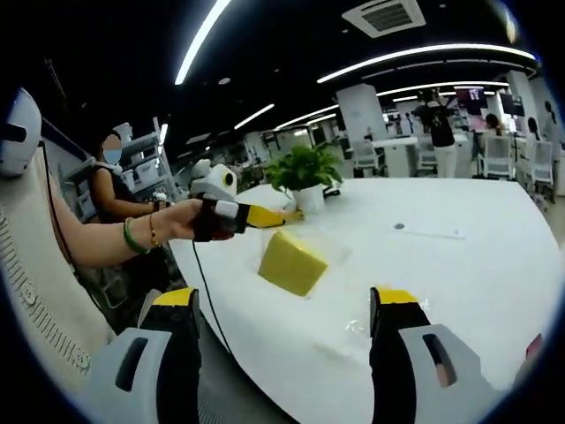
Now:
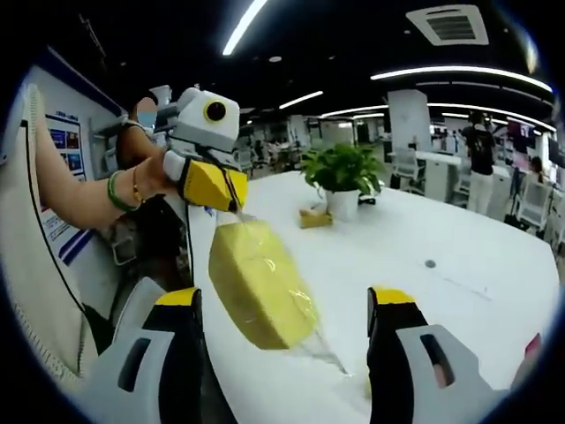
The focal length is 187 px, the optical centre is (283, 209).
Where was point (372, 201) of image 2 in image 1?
[337, 192]
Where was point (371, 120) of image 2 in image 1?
[325, 123]
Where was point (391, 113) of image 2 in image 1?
[343, 111]
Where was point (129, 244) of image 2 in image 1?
[119, 284]
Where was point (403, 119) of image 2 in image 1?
[355, 115]
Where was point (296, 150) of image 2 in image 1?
[257, 167]
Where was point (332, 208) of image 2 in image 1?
[301, 205]
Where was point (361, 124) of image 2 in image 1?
[316, 129]
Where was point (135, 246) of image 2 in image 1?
[125, 286]
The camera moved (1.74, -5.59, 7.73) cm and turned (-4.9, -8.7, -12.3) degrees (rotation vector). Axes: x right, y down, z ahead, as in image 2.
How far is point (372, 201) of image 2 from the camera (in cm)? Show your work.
Same point in image 1: (337, 192)
Lens distortion: too large to triangulate
Estimated depth ~ 86.9 cm
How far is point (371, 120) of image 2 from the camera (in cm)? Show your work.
Same point in image 1: (325, 123)
Lens distortion: too large to triangulate
Estimated depth ~ 462.3 cm
